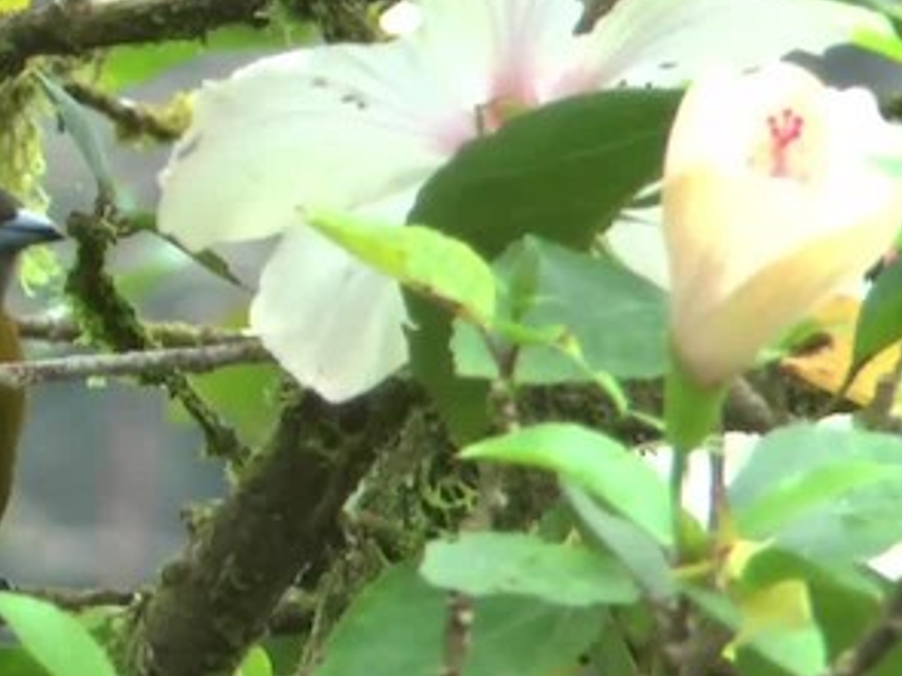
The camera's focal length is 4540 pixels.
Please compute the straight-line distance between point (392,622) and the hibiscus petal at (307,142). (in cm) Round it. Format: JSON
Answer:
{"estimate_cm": 11}
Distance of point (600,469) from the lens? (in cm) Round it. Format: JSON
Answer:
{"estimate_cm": 90}
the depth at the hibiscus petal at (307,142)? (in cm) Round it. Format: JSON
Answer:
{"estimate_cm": 100}
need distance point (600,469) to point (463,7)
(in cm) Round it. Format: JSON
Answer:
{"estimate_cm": 13}
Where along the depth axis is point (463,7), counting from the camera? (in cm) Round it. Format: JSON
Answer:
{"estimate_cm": 98}
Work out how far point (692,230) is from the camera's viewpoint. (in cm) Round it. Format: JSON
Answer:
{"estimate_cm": 91}
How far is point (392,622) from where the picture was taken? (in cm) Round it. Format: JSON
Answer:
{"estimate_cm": 94}
